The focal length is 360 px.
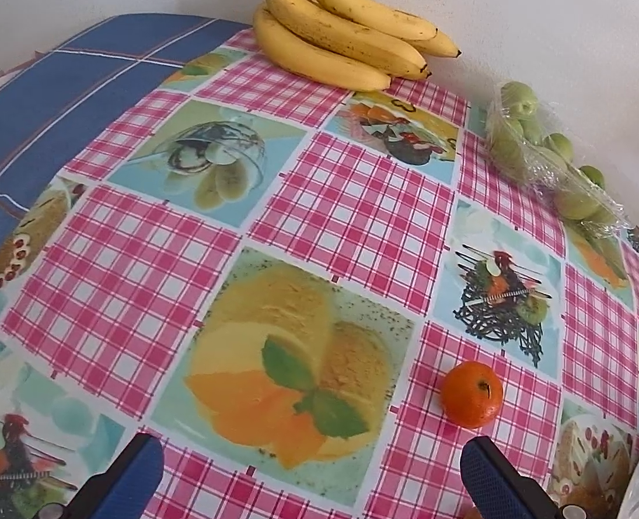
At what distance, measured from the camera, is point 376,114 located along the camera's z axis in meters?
0.330

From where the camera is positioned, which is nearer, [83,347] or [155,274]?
[83,347]

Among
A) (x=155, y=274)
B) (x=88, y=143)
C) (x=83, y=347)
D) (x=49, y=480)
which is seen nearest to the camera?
(x=49, y=480)

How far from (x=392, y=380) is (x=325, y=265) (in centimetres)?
8.0

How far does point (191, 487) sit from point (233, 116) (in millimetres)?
274

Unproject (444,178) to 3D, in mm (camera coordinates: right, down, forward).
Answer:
(106, -72, 290)

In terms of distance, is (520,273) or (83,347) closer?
(83,347)

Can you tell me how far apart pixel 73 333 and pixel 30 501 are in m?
0.101

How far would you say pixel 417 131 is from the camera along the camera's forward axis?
327 millimetres

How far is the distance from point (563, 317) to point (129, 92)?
0.444m

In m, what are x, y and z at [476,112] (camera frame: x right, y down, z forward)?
(0.190, -0.190, 0.388)

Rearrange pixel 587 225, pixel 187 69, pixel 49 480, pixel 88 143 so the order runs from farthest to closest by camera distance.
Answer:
pixel 187 69 > pixel 587 225 > pixel 88 143 > pixel 49 480

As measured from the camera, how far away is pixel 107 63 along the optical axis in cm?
33.2

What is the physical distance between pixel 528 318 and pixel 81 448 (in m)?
0.304

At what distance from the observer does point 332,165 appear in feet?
0.890

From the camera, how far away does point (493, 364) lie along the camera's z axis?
0.208 metres

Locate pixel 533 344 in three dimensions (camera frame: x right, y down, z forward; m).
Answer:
(0.158, 0.055, 0.224)

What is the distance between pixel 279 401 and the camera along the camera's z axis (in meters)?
0.172

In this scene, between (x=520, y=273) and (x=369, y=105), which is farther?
(x=369, y=105)

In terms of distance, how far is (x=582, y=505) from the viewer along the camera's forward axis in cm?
16.2

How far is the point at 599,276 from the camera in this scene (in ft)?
0.919

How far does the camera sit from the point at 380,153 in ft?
0.948

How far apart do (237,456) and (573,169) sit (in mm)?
361
